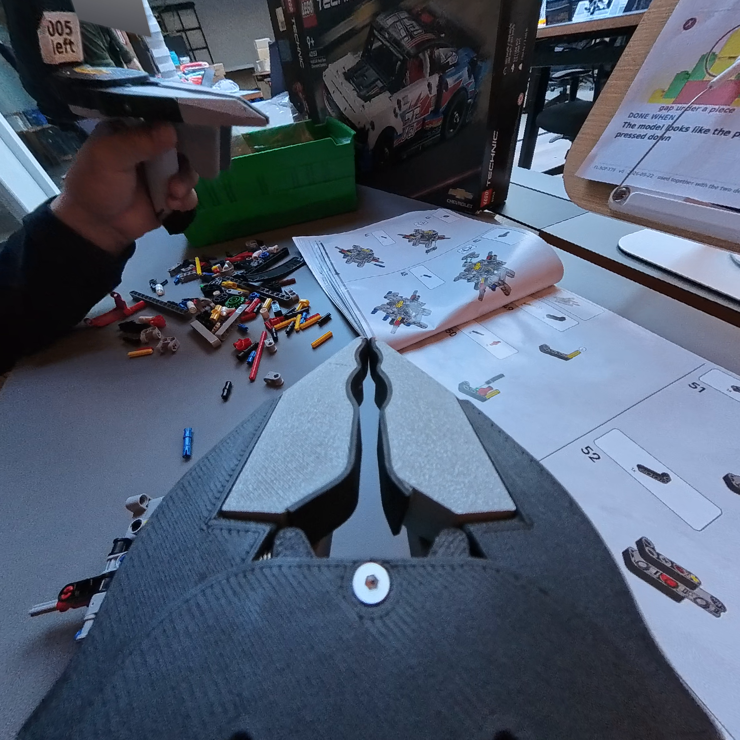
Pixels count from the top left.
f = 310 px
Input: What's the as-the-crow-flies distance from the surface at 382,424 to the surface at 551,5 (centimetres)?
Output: Around 522.2 cm.
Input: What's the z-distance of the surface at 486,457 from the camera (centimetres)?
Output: About 7.7 cm from the camera.
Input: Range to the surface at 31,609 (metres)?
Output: Its depth is about 0.151 m.
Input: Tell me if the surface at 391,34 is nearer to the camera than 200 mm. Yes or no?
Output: No.
